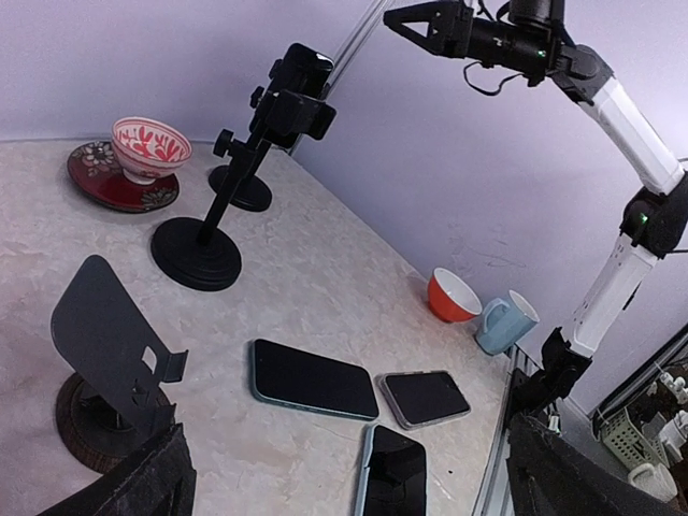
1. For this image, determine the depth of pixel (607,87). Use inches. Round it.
14 in.
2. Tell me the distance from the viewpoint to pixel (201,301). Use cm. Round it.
38 cm.
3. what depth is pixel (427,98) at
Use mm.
780 mm.
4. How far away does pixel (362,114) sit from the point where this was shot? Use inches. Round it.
34 in.
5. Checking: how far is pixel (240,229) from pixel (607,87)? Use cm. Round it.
52 cm.
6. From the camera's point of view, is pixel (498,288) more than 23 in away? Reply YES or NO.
YES.
